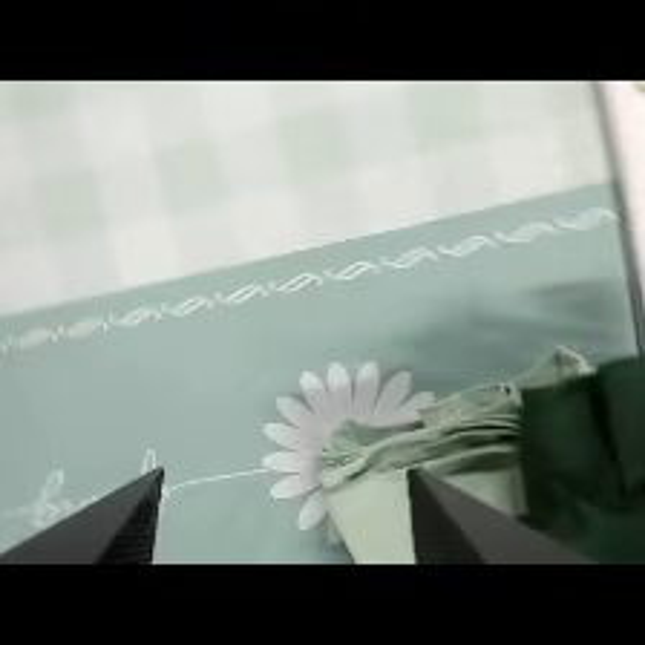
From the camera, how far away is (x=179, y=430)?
0.451 m

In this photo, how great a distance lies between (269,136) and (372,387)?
17.7cm

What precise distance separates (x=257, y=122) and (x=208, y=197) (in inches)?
2.25

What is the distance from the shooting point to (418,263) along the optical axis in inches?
16.89

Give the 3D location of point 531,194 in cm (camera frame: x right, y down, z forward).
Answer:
(15.9, -10.4, 41.9)

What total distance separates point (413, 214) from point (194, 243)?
14.4cm

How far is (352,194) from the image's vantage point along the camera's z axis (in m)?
0.427

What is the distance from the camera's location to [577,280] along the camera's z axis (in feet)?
1.390

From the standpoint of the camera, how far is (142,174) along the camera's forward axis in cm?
43.4

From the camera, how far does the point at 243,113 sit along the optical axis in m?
0.425

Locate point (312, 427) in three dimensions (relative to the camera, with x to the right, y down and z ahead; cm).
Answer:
(2.2, 4.7, 44.3)

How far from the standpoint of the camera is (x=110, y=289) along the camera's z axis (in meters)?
0.444

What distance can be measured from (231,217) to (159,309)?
0.256 ft

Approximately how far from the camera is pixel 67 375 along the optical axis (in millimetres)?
453

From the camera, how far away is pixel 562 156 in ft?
1.361

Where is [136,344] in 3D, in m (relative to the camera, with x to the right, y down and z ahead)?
(-0.097, -0.010, 0.448)

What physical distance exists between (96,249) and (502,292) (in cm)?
26.9

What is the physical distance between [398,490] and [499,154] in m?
0.222
